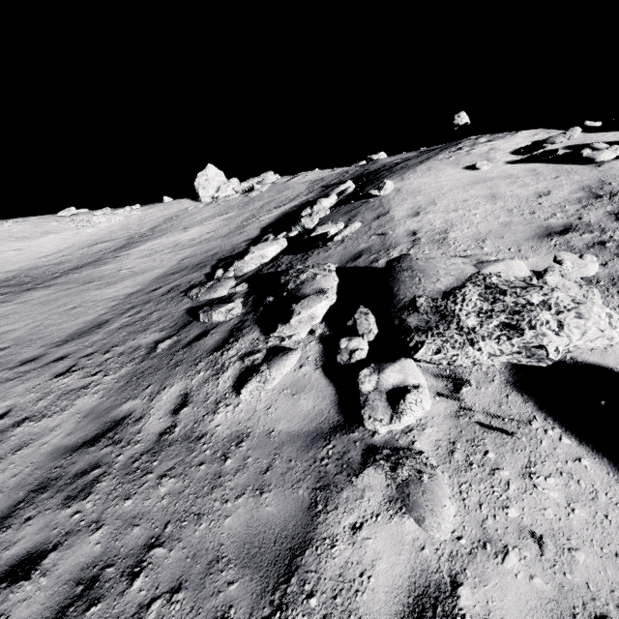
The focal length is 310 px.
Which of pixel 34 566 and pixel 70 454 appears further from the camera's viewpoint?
pixel 70 454

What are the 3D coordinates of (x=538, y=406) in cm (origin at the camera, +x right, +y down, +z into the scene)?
(259, 110, 351)

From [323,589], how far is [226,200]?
2773 cm

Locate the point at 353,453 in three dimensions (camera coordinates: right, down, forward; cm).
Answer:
(51, 165, 356)

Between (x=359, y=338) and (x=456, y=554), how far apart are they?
8.93ft

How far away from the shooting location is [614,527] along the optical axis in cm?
248

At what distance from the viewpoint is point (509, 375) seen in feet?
12.9

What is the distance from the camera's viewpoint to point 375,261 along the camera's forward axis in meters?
6.67

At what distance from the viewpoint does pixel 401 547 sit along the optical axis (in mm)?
2660

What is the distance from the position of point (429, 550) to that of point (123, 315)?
33.3ft

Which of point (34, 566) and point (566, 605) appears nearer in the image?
point (566, 605)

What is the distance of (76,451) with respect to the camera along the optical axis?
4887mm

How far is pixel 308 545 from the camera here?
2.80 metres

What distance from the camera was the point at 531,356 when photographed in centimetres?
346

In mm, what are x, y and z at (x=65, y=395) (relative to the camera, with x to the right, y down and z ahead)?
(-4999, 1752, 6336)

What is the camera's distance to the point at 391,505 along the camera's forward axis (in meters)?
2.96

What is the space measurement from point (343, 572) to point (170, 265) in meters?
14.6

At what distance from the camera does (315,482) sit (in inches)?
132

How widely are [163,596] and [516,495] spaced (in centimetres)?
328

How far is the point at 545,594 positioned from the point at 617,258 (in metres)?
5.59

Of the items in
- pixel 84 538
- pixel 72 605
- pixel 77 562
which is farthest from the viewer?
pixel 84 538

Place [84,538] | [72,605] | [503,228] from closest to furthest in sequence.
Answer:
[72,605], [84,538], [503,228]

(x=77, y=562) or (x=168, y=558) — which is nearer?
(x=168, y=558)
